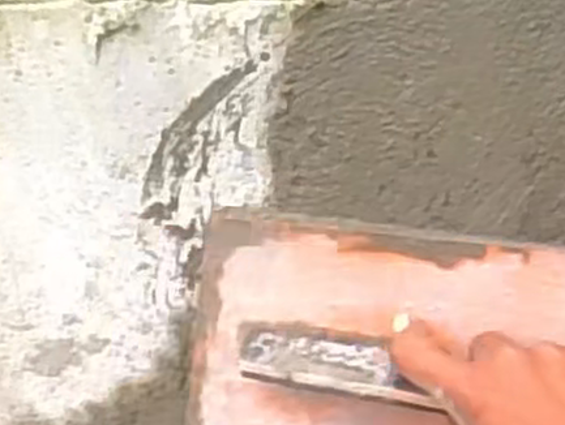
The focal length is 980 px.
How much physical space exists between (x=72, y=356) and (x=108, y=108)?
152 mm

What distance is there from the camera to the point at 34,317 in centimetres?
58.3

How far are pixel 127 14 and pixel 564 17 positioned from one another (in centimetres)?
23.0

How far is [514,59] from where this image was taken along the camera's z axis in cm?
51.4

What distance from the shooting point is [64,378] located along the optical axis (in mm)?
595

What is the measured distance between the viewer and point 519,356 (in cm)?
47.8

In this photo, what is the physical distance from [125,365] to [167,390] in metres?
0.03

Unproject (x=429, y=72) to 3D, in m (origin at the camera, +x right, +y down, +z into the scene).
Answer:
(0.079, -0.075, 0.518)

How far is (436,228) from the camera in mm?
546

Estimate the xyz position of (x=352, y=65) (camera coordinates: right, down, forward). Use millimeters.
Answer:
(37, -78, 519)

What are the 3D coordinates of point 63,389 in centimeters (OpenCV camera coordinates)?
(-12.8, 10.4, 59.7)

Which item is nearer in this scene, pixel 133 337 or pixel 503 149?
pixel 503 149

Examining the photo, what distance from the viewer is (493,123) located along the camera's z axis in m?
0.53

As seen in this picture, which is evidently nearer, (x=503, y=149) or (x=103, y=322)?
(x=503, y=149)

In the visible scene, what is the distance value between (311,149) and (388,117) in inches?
1.79

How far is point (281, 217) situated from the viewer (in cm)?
54.2

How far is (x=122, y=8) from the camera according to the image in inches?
20.50

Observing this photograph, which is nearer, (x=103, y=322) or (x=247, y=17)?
(x=247, y=17)

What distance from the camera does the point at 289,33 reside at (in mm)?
518

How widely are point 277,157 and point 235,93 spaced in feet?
0.14

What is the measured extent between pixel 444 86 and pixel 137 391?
0.834 ft
